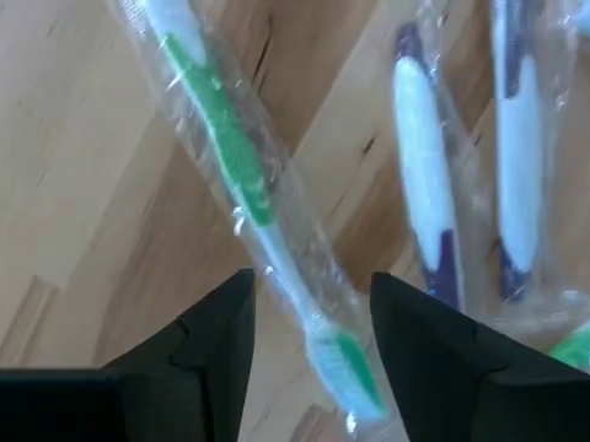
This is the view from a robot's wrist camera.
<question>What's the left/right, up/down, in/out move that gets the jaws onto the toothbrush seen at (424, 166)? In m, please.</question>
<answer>0.031 m right, 0.033 m up, 0.013 m forward</answer>
